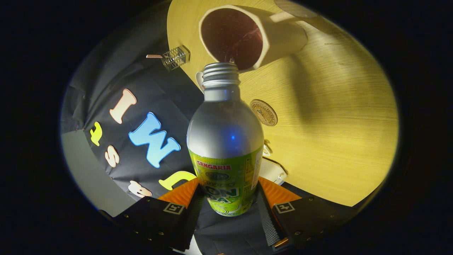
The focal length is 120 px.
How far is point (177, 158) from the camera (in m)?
0.68
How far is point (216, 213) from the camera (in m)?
0.77
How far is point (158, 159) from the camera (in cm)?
65.2
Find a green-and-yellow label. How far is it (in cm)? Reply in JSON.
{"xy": [227, 175], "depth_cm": 8.4}
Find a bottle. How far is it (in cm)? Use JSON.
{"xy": [225, 136], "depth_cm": 7.4}
